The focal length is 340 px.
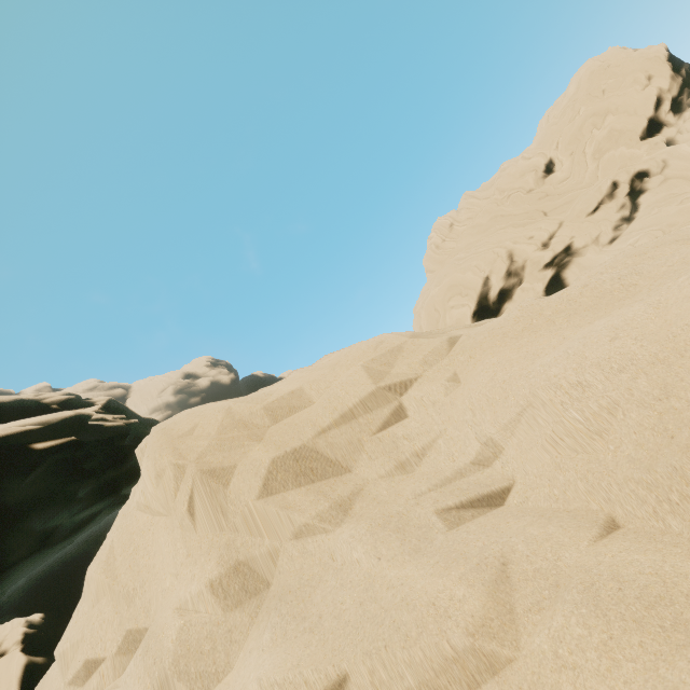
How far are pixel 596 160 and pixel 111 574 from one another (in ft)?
156

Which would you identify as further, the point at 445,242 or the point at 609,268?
the point at 445,242

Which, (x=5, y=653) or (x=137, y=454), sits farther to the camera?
(x=5, y=653)

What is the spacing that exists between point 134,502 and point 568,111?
54315mm

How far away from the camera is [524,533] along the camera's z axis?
131cm

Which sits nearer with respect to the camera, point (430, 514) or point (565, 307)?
point (430, 514)

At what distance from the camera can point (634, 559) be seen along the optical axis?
1027 mm

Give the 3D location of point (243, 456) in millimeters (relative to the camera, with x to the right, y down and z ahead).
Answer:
(-694, 761, 2352)

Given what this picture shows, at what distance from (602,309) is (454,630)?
1576mm

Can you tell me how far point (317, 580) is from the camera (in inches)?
62.7

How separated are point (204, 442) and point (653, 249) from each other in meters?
3.32

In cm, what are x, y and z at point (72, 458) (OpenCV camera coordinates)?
(-854, 357, 1082)

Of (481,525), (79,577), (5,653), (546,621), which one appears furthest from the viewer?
(79,577)

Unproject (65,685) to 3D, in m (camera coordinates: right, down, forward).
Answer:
(-1.87, 2.27, 2.30)

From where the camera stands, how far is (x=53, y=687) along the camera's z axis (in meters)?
2.40

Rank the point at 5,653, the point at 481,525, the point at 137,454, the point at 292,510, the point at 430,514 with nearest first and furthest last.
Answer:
the point at 481,525 → the point at 430,514 → the point at 292,510 → the point at 137,454 → the point at 5,653

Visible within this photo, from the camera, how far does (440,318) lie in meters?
37.7

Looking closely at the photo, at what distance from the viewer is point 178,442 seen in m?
2.70

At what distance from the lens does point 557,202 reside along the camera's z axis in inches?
1512

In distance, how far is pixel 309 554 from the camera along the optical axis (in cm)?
175

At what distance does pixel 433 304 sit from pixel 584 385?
3815 centimetres

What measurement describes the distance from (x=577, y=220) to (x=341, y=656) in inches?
1653

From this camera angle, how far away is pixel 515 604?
43.2 inches
